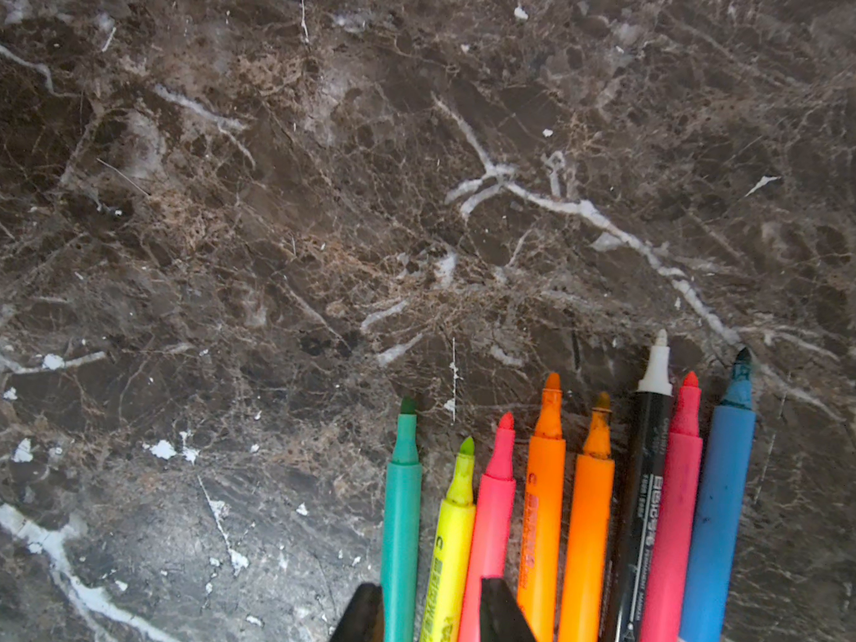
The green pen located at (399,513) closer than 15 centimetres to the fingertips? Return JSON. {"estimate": true}
